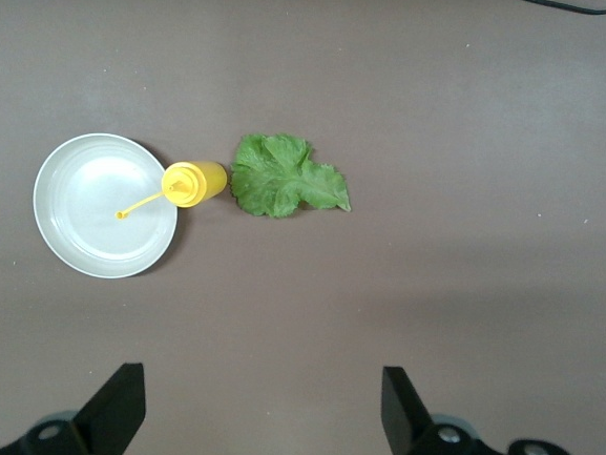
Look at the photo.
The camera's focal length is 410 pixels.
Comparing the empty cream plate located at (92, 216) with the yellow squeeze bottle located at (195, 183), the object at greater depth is the empty cream plate.
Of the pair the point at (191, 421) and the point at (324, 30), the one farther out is the point at (191, 421).
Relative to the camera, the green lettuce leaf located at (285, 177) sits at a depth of 548 mm.
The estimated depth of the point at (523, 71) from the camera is 537 mm.
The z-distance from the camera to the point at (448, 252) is 575 mm.
